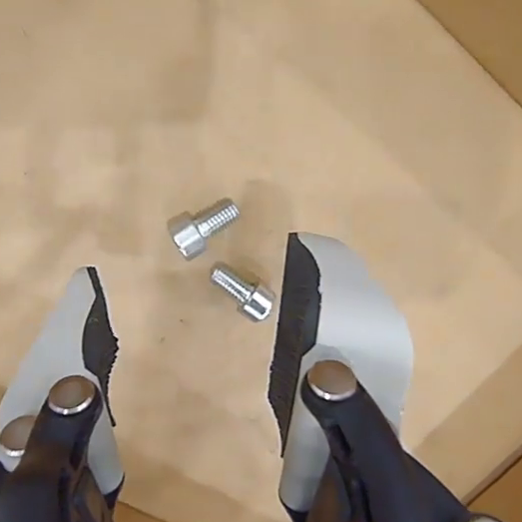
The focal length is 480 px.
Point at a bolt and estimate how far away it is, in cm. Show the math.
Pixel: (192, 231)
Opposite edges: (173, 242), (239, 210)
Size in pixels = √((239 - 173)² + (242 - 210)²) = 73 px
True size ≈ 2.2 cm
Depth = focal length · true size / size in pixels = 480 · 2.2 / 73 = 14.5 cm
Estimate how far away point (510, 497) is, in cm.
19.3
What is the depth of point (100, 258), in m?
0.154
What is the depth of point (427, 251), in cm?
16.1
